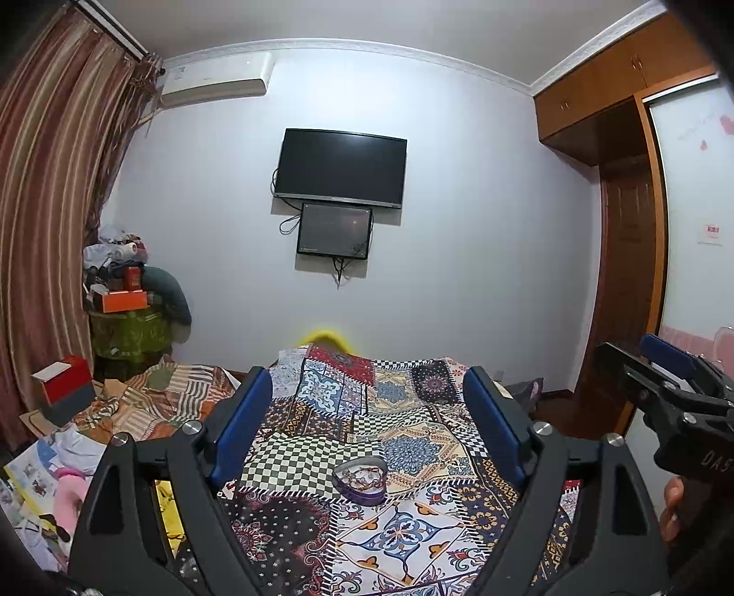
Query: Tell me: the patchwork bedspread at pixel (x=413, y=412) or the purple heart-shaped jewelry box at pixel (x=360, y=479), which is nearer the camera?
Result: the purple heart-shaped jewelry box
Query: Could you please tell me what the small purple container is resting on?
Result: It is resting on the patterned patchwork cloth.
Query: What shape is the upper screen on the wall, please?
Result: Rectangular
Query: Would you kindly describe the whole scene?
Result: This is a bedroom with a patchwork cloth spread out in front of the camera and two black screens mounted on a pale wall. Striped curtains and piles of belongings are on the left, while wooden cabinets and a brown door are on the right. Black gripper arms with blue pads reach in from the bottom, and part of another gripper shows at the right edge.
